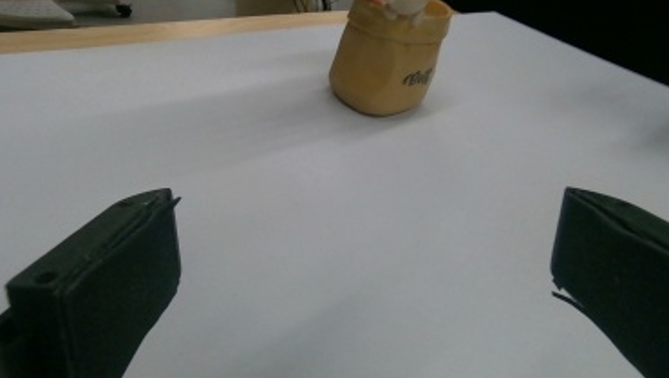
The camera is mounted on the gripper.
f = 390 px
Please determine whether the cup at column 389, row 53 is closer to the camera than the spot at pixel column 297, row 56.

yes

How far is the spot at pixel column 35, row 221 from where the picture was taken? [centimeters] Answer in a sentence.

Relative to the camera, the spot at pixel column 35, row 221 sits at a depth of 17.6cm.

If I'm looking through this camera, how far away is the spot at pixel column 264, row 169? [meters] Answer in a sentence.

Looking through the camera, the spot at pixel column 264, row 169 is about 0.234m away.

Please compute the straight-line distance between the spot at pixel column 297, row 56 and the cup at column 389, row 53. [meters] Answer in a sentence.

The direct distance between the spot at pixel column 297, row 56 and the cup at column 389, row 53 works out to 0.124m.

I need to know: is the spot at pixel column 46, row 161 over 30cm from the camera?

no

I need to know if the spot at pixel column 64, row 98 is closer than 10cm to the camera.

no

